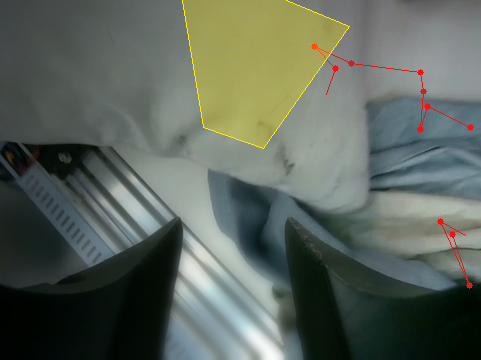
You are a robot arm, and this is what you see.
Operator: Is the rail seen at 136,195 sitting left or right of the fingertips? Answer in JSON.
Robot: {"result": "left"}
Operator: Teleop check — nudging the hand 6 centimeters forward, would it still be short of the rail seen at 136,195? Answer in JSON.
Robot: {"result": true}
